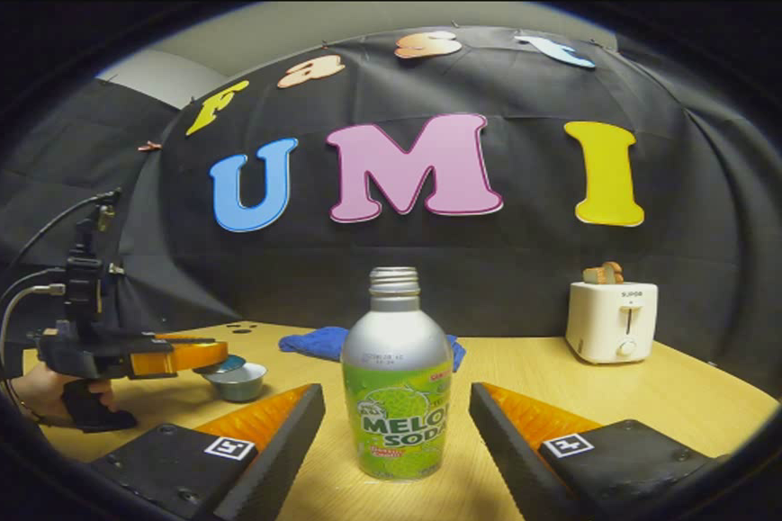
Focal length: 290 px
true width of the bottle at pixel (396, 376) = 61 mm
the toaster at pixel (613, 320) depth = 293 mm
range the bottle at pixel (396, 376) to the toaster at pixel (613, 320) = 323 mm
